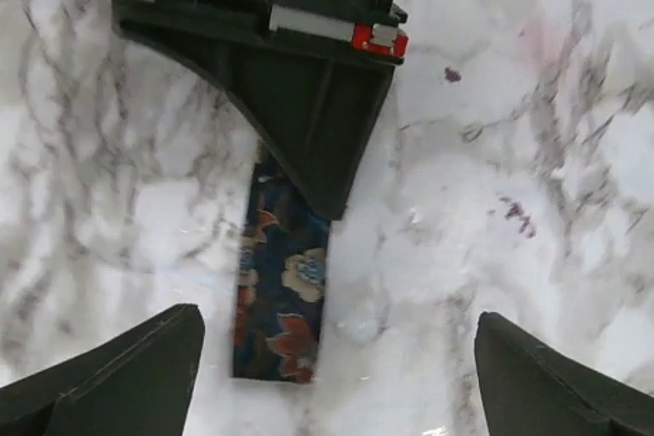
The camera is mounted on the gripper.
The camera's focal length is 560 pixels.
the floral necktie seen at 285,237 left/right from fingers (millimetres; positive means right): -26
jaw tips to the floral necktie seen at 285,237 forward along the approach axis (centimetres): 8.7
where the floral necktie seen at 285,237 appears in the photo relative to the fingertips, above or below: above
